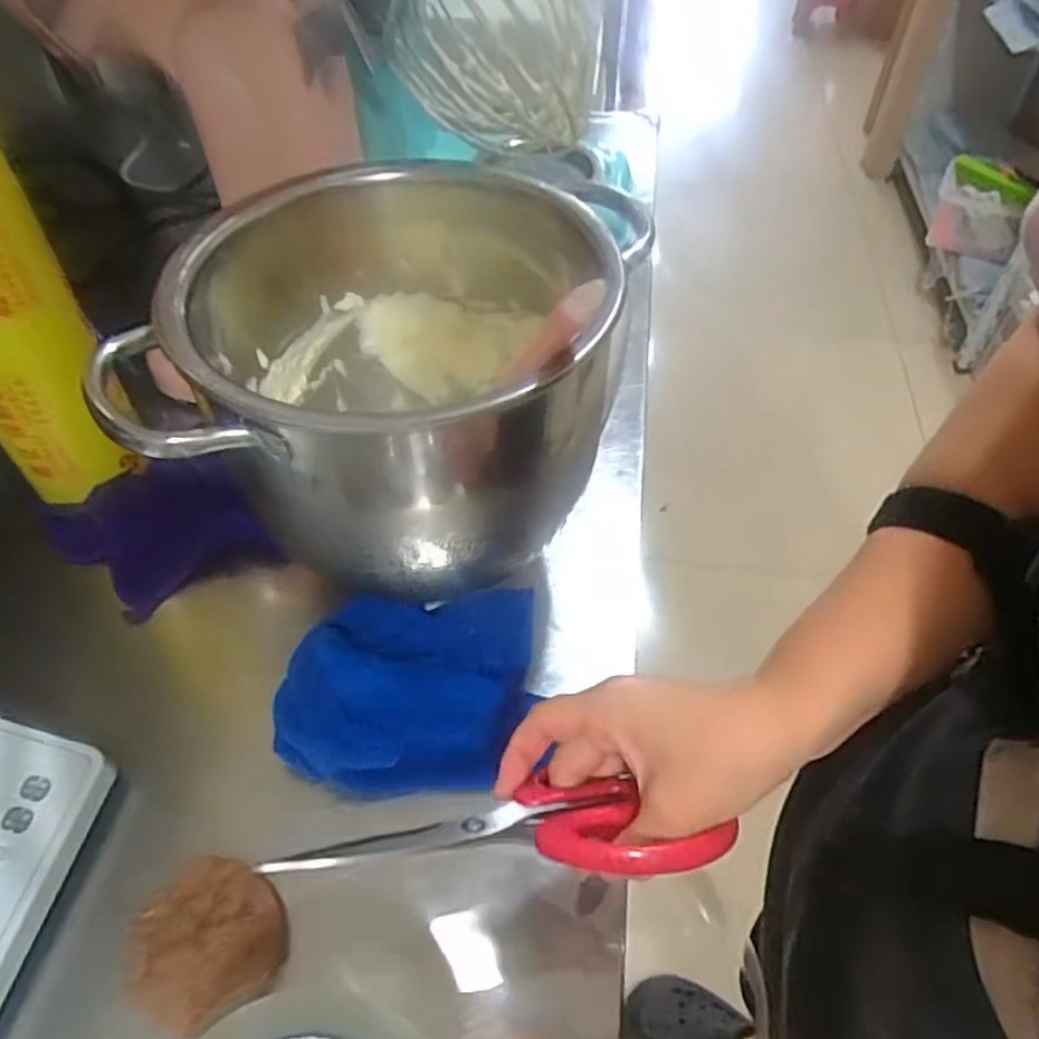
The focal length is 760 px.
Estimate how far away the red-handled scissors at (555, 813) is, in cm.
31.9
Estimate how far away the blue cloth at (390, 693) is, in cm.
44.9
